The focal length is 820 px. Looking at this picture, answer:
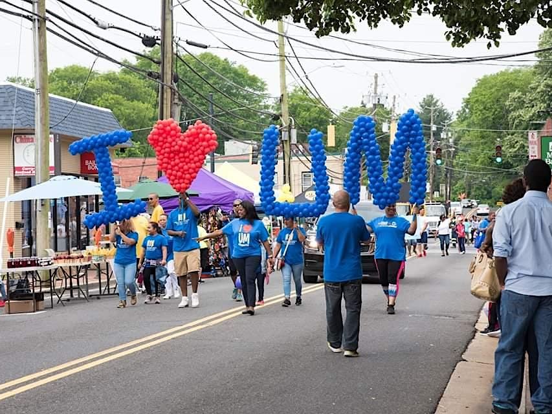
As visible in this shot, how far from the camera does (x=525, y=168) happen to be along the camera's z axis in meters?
6.31

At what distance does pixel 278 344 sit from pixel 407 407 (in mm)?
3338

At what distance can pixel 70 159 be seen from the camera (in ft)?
89.0

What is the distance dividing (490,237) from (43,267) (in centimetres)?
974

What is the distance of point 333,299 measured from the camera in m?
9.27

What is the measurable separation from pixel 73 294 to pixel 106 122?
1247 cm

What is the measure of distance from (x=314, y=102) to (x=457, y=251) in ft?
97.1

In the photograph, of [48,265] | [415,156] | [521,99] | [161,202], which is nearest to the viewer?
[415,156]

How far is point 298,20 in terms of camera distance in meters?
9.47

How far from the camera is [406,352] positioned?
9.55m

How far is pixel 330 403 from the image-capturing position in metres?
6.90

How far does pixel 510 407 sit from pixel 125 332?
6.46 metres

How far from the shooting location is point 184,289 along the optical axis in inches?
564

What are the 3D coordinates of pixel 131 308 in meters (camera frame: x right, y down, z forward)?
(-2.59, 1.83, 14.61)

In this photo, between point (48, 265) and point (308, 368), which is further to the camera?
point (48, 265)

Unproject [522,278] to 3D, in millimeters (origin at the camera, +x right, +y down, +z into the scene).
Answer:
(1811, 525, 6029)

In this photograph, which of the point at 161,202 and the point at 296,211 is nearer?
the point at 296,211

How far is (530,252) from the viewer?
600 cm

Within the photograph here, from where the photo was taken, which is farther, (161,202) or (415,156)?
(161,202)

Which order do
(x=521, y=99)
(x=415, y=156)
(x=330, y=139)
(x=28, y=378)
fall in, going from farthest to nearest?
(x=521, y=99), (x=330, y=139), (x=415, y=156), (x=28, y=378)

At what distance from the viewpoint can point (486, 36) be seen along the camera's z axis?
10378 mm

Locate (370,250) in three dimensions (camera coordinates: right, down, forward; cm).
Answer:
(226, 105, 1960)

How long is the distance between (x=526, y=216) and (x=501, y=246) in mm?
288
